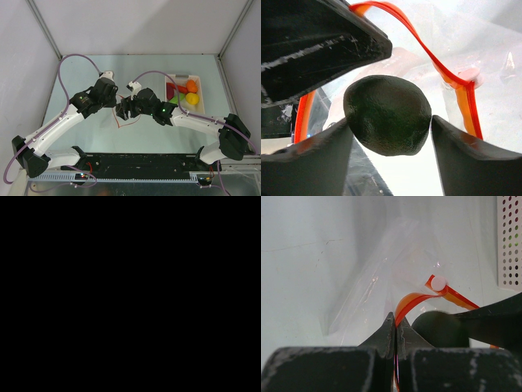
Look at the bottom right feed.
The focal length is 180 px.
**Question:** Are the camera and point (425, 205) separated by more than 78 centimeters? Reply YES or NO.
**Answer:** NO

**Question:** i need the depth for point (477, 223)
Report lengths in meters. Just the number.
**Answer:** 0.362

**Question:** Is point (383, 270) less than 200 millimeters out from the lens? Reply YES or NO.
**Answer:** NO

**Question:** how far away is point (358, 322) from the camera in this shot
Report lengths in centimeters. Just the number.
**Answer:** 34.2

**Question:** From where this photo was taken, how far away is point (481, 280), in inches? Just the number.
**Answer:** 14.7

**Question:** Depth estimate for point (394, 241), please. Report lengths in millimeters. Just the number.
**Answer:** 339

